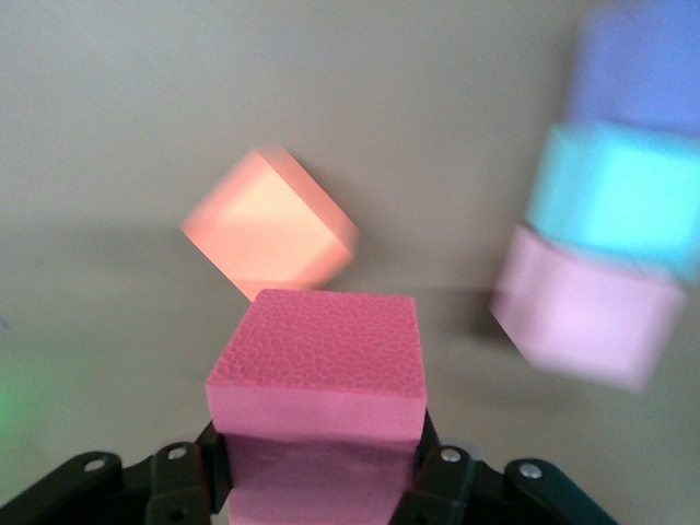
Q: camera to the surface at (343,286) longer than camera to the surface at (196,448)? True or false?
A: true
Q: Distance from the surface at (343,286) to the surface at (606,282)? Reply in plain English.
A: 15.5 centimeters or so.
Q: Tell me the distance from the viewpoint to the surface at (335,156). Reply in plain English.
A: Estimated at 26.4 centimeters.
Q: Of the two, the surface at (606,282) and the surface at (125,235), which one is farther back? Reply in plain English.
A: My answer is the surface at (125,235).
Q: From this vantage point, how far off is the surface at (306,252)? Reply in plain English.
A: Approximately 22.1 centimeters.
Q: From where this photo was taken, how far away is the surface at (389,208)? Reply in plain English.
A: Estimated at 27.2 centimeters.
